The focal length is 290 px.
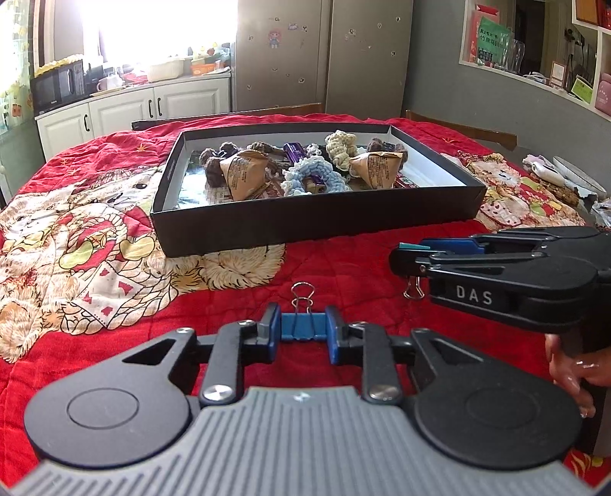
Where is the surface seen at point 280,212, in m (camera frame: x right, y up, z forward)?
(-0.016, 0.022, 0.208)

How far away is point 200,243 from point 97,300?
9.0cm

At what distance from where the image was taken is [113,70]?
4.318 feet

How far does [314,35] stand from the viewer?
1.083 m

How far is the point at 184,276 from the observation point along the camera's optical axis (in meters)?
0.191

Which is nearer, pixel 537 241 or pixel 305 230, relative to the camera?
pixel 537 241

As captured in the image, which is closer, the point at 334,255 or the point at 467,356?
the point at 467,356

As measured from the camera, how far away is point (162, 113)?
141.9 cm

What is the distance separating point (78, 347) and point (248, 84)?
4.333 feet

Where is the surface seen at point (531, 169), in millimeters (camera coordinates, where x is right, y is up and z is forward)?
(539, 173, 493)

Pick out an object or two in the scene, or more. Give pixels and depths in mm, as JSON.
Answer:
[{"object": "red quilted bear-print cloth", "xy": [344, 263], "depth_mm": 212}, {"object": "small blue metal binder clip", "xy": [304, 327], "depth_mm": 133}]

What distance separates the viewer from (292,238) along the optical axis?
0.740ft

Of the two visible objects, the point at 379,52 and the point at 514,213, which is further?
the point at 379,52

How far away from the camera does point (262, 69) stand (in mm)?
1138

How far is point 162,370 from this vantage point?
0.214 ft

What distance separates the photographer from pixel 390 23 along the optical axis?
1.103m

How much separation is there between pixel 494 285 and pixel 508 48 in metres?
1.361

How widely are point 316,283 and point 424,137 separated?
47.0 cm
